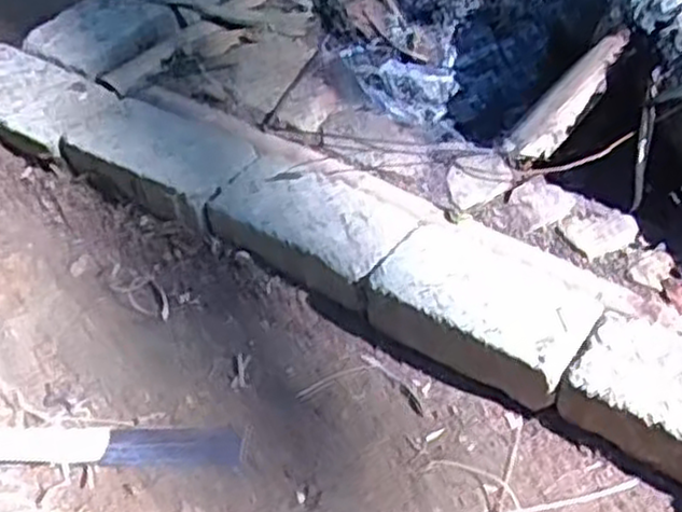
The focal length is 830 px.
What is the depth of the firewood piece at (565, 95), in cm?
103.1
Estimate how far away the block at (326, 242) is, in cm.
90.0
